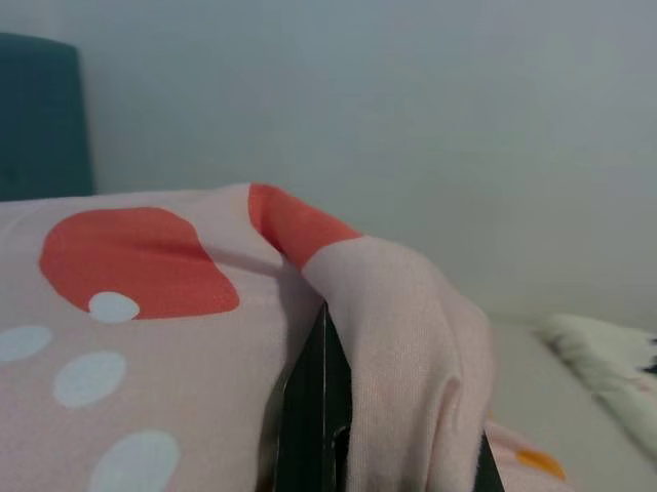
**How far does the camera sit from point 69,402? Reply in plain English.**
The depth is 7.0 cm.

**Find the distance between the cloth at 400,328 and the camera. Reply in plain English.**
Close to 7.3 cm.

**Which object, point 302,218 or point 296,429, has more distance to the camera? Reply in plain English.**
That's point 302,218.

